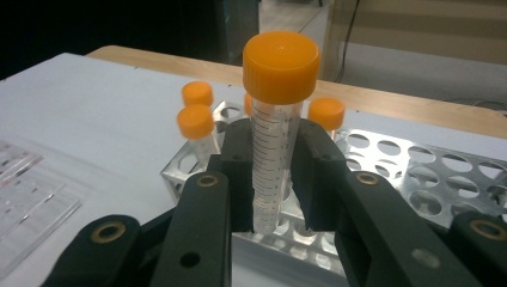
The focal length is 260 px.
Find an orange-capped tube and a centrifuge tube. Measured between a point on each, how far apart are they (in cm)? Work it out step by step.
Orange-capped tube: at (327, 108), depth ≈ 15.1 cm
Centrifuge tube: at (196, 124), depth ≈ 14.9 cm
Gap in the image plane ≈ 7.6 cm
Depth gap = 15.1 - 14.9 = 0.2 cm
Distance = √(gap in the image plane² + depth gap²) = √(7.6² + 0.2²) = 7.6 cm
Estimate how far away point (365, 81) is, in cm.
171.1
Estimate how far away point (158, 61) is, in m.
0.549
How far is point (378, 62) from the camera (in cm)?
191.0
